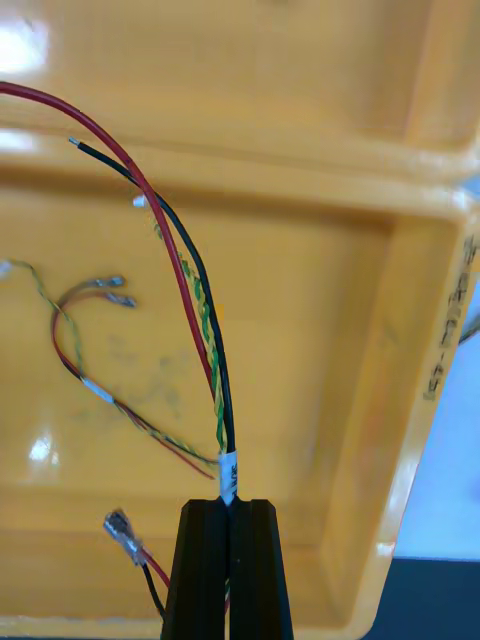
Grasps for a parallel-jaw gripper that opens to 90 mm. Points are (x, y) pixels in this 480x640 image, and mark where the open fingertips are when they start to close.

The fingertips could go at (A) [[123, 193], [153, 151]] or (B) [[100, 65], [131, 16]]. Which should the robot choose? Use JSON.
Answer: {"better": "A", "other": "misses"}

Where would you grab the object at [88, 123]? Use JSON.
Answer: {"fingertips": [[108, 187], [160, 145]]}

